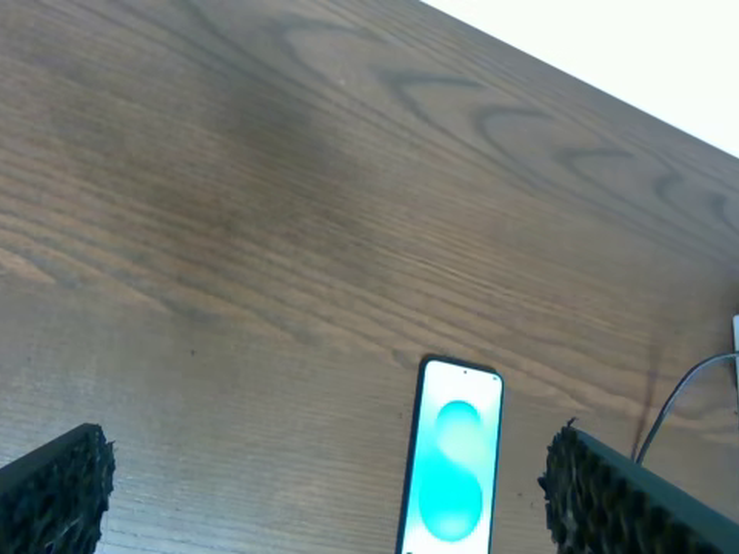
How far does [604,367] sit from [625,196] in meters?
0.191

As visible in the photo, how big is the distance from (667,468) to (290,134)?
463mm

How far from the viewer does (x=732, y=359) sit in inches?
22.23

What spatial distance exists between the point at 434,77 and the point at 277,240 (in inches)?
9.10

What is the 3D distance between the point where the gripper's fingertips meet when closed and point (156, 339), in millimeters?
265

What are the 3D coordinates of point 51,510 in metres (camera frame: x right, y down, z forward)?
(-0.049, 0.036, 0.074)

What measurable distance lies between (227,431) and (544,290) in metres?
0.309

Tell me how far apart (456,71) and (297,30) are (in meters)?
0.160

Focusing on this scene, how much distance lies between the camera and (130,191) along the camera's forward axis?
33.6cm

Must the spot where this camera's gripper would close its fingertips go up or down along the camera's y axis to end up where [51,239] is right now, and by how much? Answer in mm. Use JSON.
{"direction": "up", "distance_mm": 58}

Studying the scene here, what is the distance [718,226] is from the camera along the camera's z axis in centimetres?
60.9

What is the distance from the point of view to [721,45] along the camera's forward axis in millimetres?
505

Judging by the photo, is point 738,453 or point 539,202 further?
point 738,453

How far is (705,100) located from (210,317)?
581 mm

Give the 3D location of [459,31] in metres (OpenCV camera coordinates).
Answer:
(0.089, -0.245, 0.504)

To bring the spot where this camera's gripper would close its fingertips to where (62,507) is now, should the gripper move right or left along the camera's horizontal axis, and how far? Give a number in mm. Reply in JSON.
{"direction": "left", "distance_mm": 42}

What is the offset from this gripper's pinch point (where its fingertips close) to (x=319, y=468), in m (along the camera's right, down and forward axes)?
(-0.028, 0.101, 0.256)

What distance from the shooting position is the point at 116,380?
1.009 ft

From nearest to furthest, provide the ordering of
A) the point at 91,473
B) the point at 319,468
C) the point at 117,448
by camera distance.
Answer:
the point at 91,473 → the point at 117,448 → the point at 319,468

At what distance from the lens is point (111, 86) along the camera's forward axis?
0.346m

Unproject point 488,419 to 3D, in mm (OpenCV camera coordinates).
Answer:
(95, 114, 409)

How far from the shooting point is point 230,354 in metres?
0.341

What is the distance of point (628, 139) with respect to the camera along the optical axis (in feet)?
1.894

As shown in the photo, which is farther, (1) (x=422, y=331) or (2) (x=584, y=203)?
(2) (x=584, y=203)

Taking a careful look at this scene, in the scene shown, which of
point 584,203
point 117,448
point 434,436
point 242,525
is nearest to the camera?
point 117,448

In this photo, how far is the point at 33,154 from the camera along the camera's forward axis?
31.5 centimetres

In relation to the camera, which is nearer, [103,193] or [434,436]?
[103,193]
